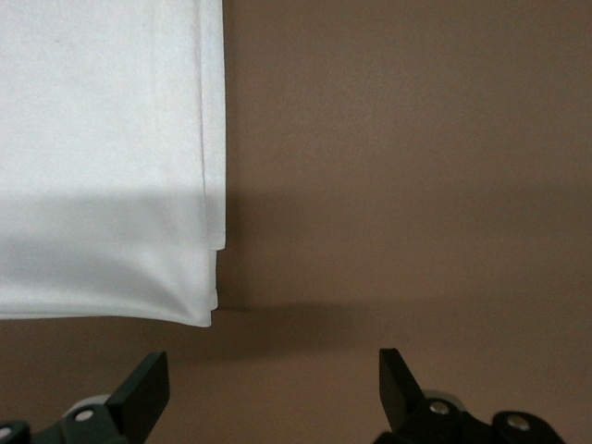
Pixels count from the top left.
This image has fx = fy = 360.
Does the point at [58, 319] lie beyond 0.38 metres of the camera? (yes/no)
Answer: No
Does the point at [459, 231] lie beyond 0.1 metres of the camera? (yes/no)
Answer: Yes
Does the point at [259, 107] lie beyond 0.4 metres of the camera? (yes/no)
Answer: No
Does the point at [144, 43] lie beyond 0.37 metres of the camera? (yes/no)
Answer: No
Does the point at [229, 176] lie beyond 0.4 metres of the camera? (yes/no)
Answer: No
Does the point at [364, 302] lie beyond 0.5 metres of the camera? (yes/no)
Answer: No
